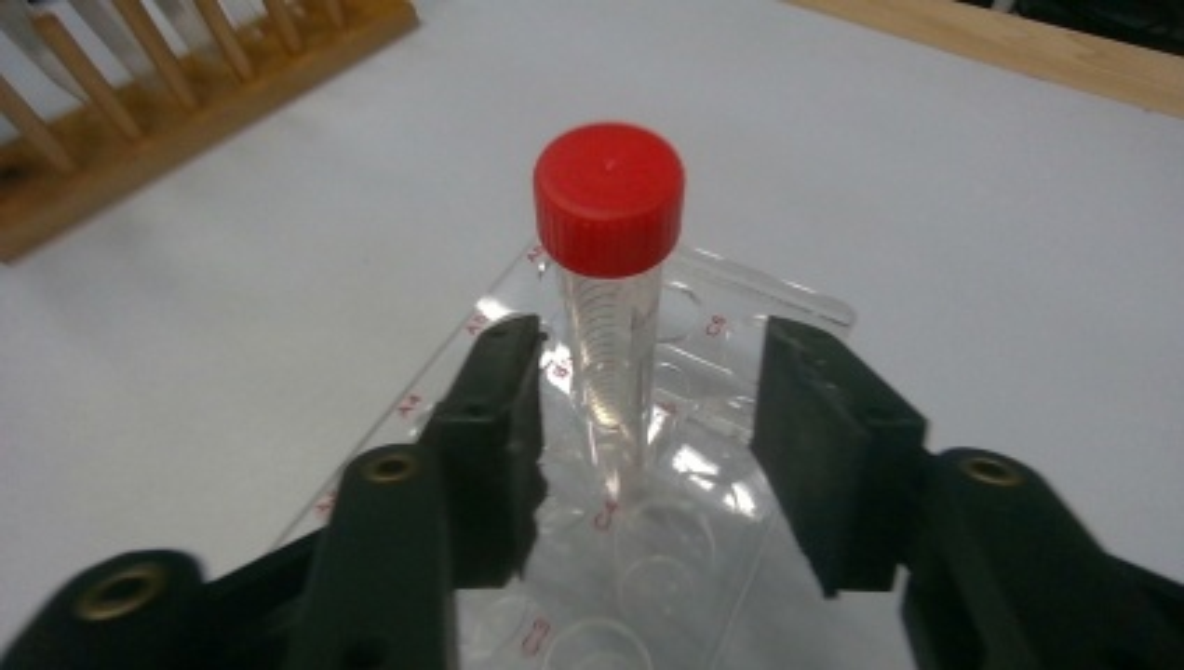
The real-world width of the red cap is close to 0.7 in.
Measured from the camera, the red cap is 3.2 in away.
